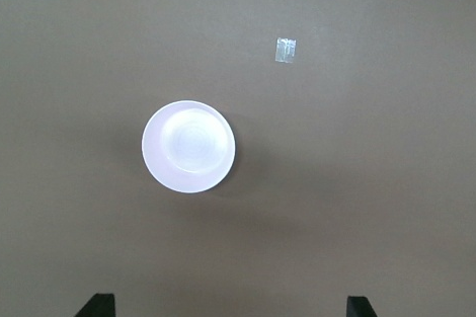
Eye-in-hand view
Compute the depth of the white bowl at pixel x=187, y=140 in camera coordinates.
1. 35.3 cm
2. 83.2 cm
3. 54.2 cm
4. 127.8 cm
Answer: 3
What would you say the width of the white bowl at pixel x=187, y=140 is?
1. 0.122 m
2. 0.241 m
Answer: 1
